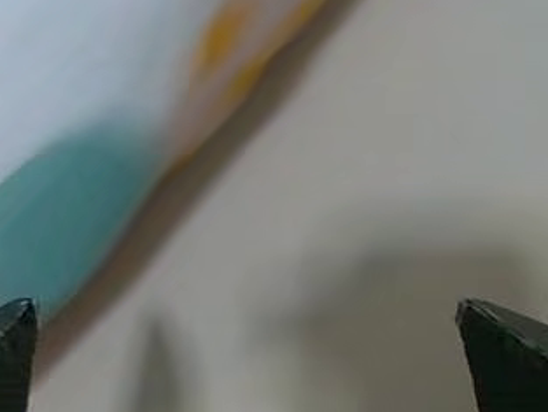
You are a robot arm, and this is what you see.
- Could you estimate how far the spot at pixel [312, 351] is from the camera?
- 16.0 centimetres
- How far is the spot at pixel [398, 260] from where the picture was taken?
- 16.4 centimetres
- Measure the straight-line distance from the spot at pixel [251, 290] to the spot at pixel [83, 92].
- 6.7 centimetres
